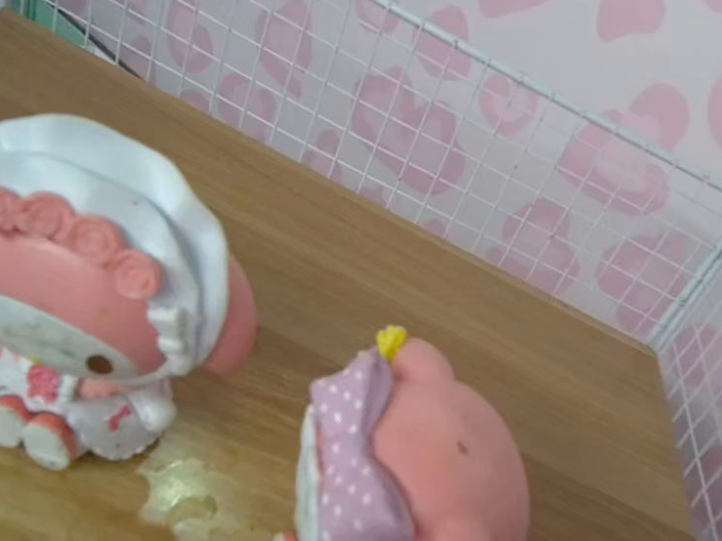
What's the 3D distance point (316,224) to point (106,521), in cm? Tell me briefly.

As the crow flies, point (316,224) to point (106,521) is 12.8 cm.

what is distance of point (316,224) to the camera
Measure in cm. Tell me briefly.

Point (316,224) sits 24.1 cm from the camera.

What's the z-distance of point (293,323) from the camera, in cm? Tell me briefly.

Looking through the camera, point (293,323) is about 19.6 cm away.

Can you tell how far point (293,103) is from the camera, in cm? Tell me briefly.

The distance between the lens and point (293,103) is 52.0 cm.

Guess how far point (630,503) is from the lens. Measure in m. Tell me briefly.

In this image, the depth of point (630,503) is roughly 0.189 m.

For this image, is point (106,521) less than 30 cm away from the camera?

Yes.

